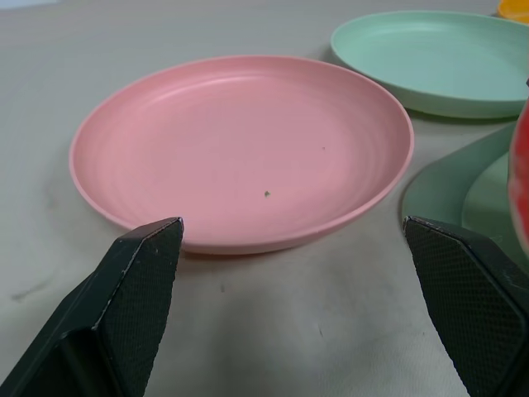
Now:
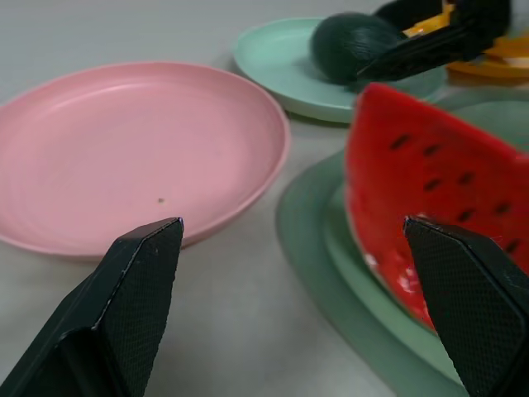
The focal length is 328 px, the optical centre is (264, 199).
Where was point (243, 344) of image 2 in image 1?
[377, 367]
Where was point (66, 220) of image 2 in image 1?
[167, 213]
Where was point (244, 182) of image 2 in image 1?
[353, 180]
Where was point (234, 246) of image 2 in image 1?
[350, 250]
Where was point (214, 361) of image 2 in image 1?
[345, 385]
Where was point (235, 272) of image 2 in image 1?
[355, 280]
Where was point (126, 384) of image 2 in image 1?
on the gripper
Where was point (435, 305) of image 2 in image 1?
on the gripper
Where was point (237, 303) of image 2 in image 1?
[363, 317]
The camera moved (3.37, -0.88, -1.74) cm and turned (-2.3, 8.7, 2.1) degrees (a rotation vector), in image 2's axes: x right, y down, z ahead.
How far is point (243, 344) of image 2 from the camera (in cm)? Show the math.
In image 1: (377, 367)
Lens distortion: small
Corrected for the turn = (377, 367) rotated by (2.3, -8.7, -2.1) degrees = (328, 341)
Shift in x = 328 - 243 = 85 px
Pixels from centre = 328 - 264 = 64 px
Depth = (focal length * move right - pixels from centre * move ahead) / shift = (328 * 3.37 - 64 * (-1.74)) / 85 = (1105.36 - (-111.36)) / 85 = 1216.72 / 85 = 14.3 cm
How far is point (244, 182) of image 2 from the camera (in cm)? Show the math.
In image 1: (353, 180)
Lens distortion: small
Corrected for the turn = (353, 180) rotated by (2.3, -8.7, -2.1) degrees = (301, 165)
Shift in x = 301 - 244 = 57 px
Pixels from centre = 301 - 264 = 37 px
Depth = (focal length * move right - pixels from centre * move ahead) / shift = (328 * 3.37 - 37 * (-1.74)) / 57 = (1105.36 - (-64.38)) / 57 = 1169.74 / 57 = 20.5 cm
